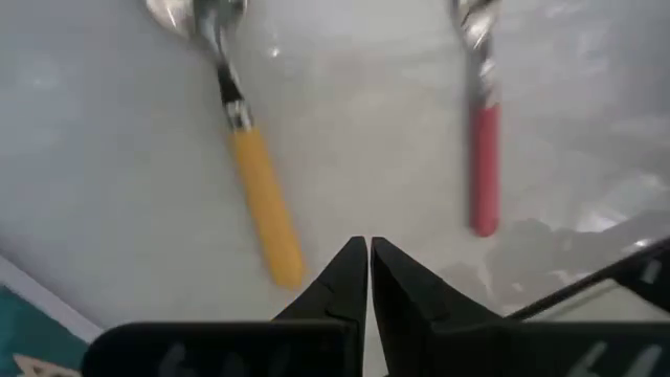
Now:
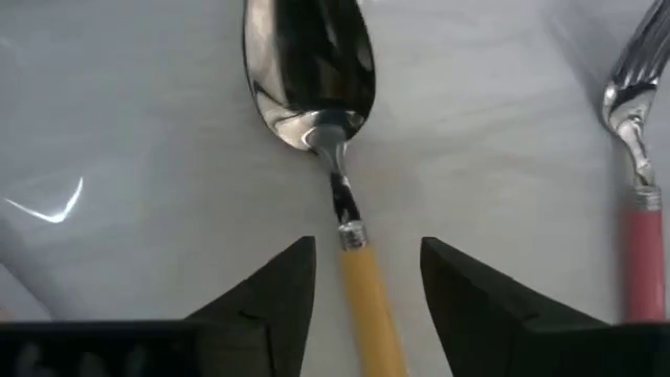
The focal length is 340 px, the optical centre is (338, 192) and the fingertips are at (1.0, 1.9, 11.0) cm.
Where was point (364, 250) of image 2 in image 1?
[251, 132]
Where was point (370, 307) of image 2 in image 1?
[258, 186]
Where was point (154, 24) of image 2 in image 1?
out of view
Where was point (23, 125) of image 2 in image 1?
out of view
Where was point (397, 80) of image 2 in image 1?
out of view
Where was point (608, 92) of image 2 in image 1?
[463, 1]
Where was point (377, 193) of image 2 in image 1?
[260, 84]
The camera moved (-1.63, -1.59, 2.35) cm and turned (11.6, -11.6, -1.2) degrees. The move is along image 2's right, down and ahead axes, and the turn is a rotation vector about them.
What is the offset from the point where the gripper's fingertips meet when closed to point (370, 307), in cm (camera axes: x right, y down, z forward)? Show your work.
In image 1: (258, 186)
Lens distortion: small
Without the rotation = (258, 186) rotated by (-11.6, 11.6, 1.2) degrees = (327, 254)
Disparity in y = 254 - 307 = -53 px
Pixels from centre = 254 - 192 = 62 px
Depth = (focal length · move down - pixels from centre · move ahead) / disparity = (340 · (-1.59) - 62 · 2.35) / (-53) = (-540.6 - 145.7) / (-53) = -686.3 / (-53) = 12.9 cm
Right of the camera = (x - centre x) · depth / focal length = (370 - 338) · 12.9 / 340 = 1.2 cm
Down from the camera = (y - centre y) · depth / focal length = (307 - 192) · 12.9 / 340 = 4.4 cm
From the fingertips = (right, down, depth) - fingertips = (1.2, 4.4, 12.9) - (1.0, 1.9, 11.0) = (0.2, 2.5, 1.9) cm
Would the fingertips close on that exact spot? no
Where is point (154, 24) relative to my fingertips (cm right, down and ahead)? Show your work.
In image 1: out of view, so can't triangulate
Estimated depth ≈ 10.2 cm
Right of the camera = (x - centre x) · depth / focal length = (154 - 338) · 10.2 / 340 = -5.5 cm
Down from the camera = (y - centre y) · depth / focal length = (24 - 192) · 10.2 / 340 = -5.0 cm
From the fingertips = (right, down, depth) - fingertips = (-5.5, -5.0, 10.2) - (1.0, 1.9, 11.0) = (-6.5, -6.9, -0.8) cm
Would the fingertips close on that exact spot? no
